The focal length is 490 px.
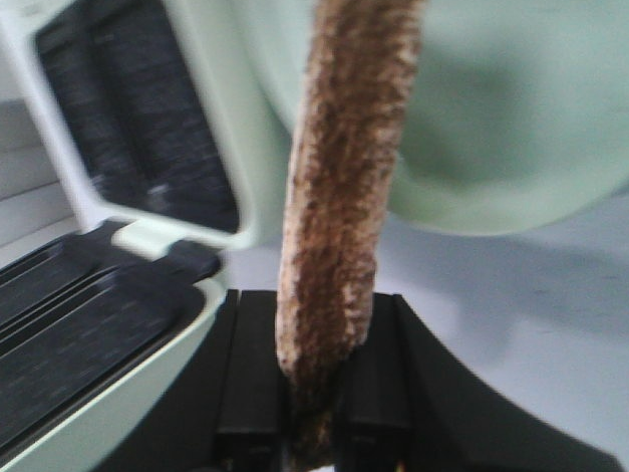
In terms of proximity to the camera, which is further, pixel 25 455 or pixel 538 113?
pixel 25 455

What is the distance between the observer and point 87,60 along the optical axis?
0.981 feet

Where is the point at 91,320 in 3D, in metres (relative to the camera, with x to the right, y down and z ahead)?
(-0.122, 0.046, 0.274)

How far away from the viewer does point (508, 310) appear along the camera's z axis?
0.22 m

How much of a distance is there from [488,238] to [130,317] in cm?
18.3

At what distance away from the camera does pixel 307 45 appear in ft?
0.75

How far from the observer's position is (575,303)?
0.642ft

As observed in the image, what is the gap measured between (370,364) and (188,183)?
0.690 feet

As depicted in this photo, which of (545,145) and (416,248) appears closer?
(545,145)

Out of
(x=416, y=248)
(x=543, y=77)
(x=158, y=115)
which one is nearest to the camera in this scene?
(x=543, y=77)

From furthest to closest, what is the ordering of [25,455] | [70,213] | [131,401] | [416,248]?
[70,213] > [416,248] > [131,401] > [25,455]

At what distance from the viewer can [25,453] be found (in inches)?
7.48

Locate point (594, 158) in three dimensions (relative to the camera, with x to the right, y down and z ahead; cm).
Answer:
(8.9, -2.5, 15.6)

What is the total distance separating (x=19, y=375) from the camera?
0.25 metres

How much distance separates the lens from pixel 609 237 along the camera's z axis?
17.5 cm

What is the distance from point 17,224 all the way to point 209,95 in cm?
143.2

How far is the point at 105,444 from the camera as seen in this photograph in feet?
0.69

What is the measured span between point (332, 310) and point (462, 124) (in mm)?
128

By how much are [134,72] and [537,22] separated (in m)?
0.20

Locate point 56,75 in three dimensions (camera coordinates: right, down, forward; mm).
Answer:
(-188, -116, 355)

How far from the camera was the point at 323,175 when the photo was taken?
84 mm

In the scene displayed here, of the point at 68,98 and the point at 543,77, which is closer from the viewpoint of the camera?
the point at 543,77

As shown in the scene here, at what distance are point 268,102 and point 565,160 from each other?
0.14 metres
